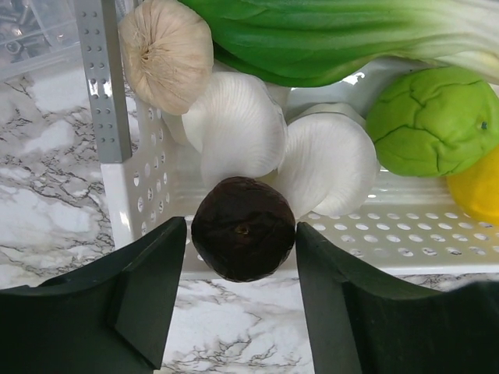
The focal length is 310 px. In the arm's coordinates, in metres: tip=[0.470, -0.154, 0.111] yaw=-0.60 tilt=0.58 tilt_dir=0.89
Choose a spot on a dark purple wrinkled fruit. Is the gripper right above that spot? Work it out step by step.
Dark purple wrinkled fruit: at (243, 224)
Going straight down, the gripper lands at: (238, 229)
Offset right in the image ≈ 0.003 m
Offset up in the image ≈ 0.008 m
Image right, in the arm's axes = (cos(yaw), sin(yaw)) = (cos(-0.60), sin(-0.60)) = (0.825, -0.565)
Image up, in the arm's axes = (-sin(yaw), cos(yaw)) = (0.565, 0.825)
Move = offset right × image right + offset up × image up = 0.003 × (0.825, -0.565) + 0.008 × (0.565, 0.825) = (0.007, 0.005) m
Target = tip + move = (0.470, -0.154) + (0.007, 0.005) = (0.477, -0.149) m
Distance to move = √(0.007² + 0.005²) = 0.009 m
Lined up (within 0.02 m)? 0.009 < 0.02, so yes
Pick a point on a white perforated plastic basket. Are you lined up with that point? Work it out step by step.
White perforated plastic basket: at (409, 229)
Going straight down, the gripper lands at: (238, 229)
Offset right in the image ≈ 0.120 m
Offset up in the image ≈ -0.026 m
Image right, in the arm's axes = (cos(yaw), sin(yaw)) = (cos(-0.60), sin(-0.60)) = (0.825, -0.565)
Image up, in the arm's axes = (-sin(yaw), cos(yaw)) = (0.565, 0.825)
Move = offset right × image right + offset up × image up = 0.120 × (0.825, -0.565) + (-0.026) × (0.565, 0.825) = (0.084, -0.089) m
Target = tip + move = (0.470, -0.154) + (0.084, -0.089) = (0.554, -0.243) m
Distance to move = √(0.084² + (-0.089)²) = 0.122 m
Lined up (within 0.02 m)? 0.122 ≥ 0.02, so no
